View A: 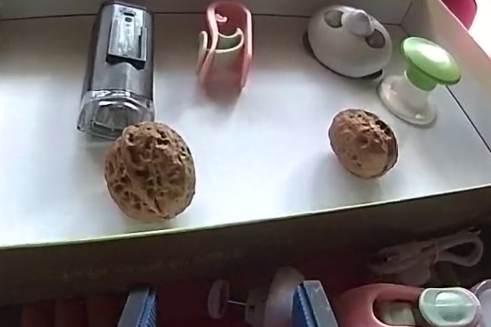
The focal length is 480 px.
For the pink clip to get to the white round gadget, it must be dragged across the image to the right.
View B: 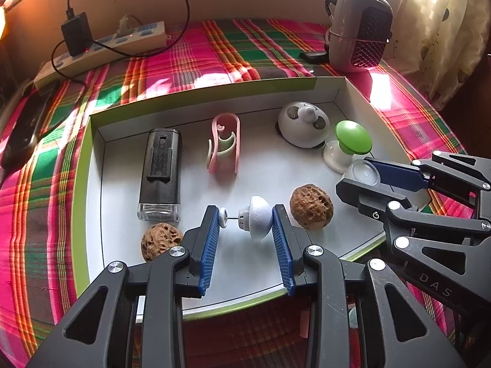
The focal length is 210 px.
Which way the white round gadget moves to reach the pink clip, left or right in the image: left.
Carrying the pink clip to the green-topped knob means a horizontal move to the right in the frame.
